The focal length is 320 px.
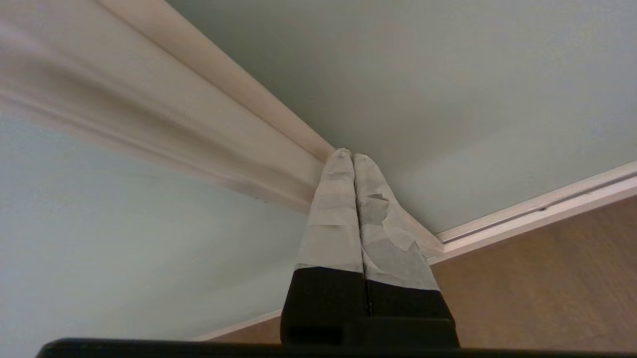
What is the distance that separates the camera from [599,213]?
2.351 ft

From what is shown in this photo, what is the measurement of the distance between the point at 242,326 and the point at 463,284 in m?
0.579

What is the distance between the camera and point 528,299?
0.720 metres

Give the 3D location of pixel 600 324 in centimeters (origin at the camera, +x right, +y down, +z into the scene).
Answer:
(58.4, 30.4, 66.3)

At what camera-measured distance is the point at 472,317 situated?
747 mm

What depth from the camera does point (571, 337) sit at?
67.3cm

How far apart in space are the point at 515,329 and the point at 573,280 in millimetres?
167

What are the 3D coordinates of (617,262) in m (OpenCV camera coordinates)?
(0.638, 0.179, 0.683)

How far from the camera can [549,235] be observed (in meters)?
0.741

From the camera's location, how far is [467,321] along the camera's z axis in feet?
2.455

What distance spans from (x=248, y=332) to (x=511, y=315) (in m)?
0.674

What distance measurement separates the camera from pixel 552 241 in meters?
0.736

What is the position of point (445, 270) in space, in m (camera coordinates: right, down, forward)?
(0.311, 0.229, 0.797)

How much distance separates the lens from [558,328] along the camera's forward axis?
2.250 feet

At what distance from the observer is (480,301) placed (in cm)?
75.1
